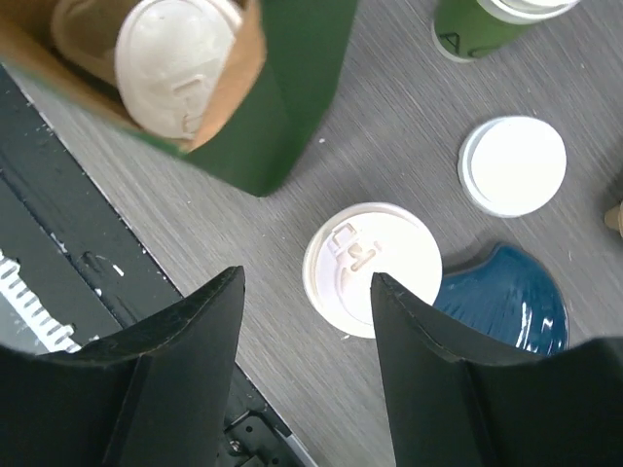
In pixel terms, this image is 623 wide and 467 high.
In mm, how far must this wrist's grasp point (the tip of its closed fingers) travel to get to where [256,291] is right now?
217

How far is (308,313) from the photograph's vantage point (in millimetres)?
361

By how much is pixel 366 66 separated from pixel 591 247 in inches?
11.04

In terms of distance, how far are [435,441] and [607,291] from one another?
40.0cm

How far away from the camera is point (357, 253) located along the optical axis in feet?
0.79

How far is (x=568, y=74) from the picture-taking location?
361 mm

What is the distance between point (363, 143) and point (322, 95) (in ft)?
0.30

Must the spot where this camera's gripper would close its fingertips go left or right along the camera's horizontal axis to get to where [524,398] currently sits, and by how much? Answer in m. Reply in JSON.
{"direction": "right", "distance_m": 0.030}

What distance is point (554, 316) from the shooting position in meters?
0.34

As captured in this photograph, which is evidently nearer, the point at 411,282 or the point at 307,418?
the point at 411,282

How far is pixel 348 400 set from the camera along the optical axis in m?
0.37

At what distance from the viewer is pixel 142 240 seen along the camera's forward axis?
351 millimetres

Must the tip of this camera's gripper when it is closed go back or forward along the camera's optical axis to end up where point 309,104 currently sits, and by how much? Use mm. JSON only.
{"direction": "forward", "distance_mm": 100}

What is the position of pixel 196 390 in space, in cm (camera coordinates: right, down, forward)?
(-2.7, 3.7, 8.9)

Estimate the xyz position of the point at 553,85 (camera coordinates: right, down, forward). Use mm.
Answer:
(230, -142, 360)

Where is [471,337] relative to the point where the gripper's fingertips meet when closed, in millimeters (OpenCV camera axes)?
(37, 4, -68)

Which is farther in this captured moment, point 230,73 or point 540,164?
point 540,164

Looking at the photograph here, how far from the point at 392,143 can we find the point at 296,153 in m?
0.10

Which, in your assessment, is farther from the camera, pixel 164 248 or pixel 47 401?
pixel 164 248

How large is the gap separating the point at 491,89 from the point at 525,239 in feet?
0.48

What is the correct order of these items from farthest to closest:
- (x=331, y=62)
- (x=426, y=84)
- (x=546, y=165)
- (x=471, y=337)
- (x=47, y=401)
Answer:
1. (x=426, y=84)
2. (x=546, y=165)
3. (x=331, y=62)
4. (x=471, y=337)
5. (x=47, y=401)

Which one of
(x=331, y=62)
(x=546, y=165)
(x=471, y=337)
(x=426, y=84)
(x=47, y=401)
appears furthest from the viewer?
(x=426, y=84)

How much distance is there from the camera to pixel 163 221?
13.82 inches

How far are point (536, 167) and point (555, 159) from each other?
1.7cm

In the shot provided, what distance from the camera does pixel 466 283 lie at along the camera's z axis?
0.34 m

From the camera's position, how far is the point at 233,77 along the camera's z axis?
0.329ft

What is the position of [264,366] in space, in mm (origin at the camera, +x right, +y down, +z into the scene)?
(-46, 127, 361)
